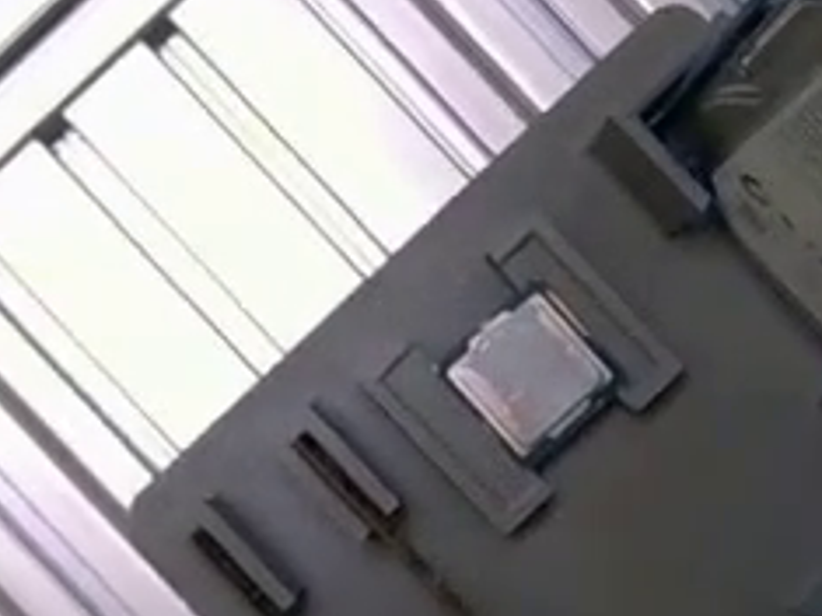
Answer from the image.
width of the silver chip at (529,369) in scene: 0.034 metres
